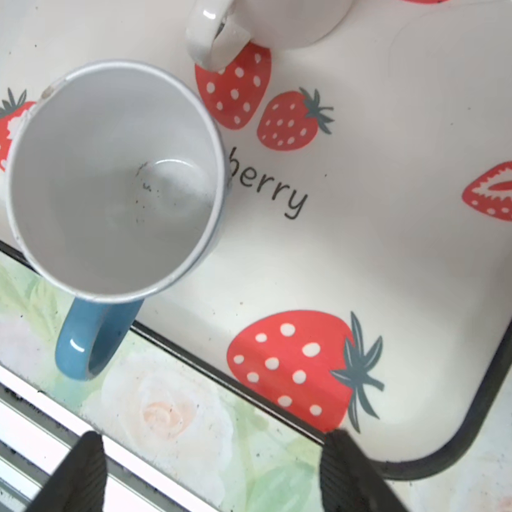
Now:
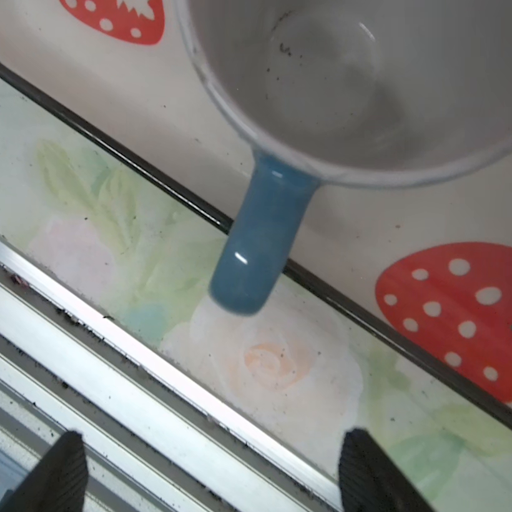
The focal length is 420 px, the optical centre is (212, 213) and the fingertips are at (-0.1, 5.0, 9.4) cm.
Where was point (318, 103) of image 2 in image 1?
[171, 221]
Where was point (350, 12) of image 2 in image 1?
[181, 160]
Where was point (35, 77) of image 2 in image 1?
out of view
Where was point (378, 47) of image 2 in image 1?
[204, 179]
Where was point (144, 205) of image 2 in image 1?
[62, 303]
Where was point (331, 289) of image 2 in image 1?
[194, 357]
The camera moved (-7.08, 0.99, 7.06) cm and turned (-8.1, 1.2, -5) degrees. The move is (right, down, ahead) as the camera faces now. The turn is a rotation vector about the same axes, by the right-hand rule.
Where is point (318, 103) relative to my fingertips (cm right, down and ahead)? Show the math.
In image 1: (171, 221)
Lens distortion: small
Corrected for the turn = (171, 221) rotated by (8.1, -1.2, 5) degrees = (164, 157)
Disparity in x = 164 - 318 = -154 px
Pixels from centre = 164 - 212 = -48 px
Depth = (focal length * move right - pixels from centre * move ahead) / disparity = (420 * (-7.08) - (-48) * 7.06) / (-154) = (-2973.6 - (-338.88)) / (-154) = -2634.72 / (-154) = 17.1 cm
Right of the camera: about 4.3 cm
Down from the camera: about -4.2 cm
From the fingertips = (right, down, depth) - fingertips = (4.3, -4.2, 17.1) - (-0.1, 5.0, 9.4) = (4.4, -9.2, 7.7) cm
Between the fingers? no
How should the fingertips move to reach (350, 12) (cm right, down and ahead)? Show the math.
In image 1: (181, 160)
Lens distortion: small
Corrected for the turn = (181, 160) rotated by (8.1, -1.2, 5) degrees = (179, 95)
Disparity in x = 179 - 350 = -171 px
Pixels from centre = 179 - 212 = -33 px
Depth = (focal length * move right - pixels from centre * move ahead) / disparity = (420 * (-7.08) - (-33) * 7.06) / (-171) = (-2973.6 - (-232.98)) / (-171) = -2740.62 / (-171) = 16.0 cm
Right of the camera: about 5.3 cm
Down from the camera: about -7.2 cm
From the fingertips = (right, down, depth) - fingertips = (5.3, -7.2, 16.0) - (-0.1, 5.0, 9.4) = (5.4, -12.2, 6.6) cm
Between the fingers? no
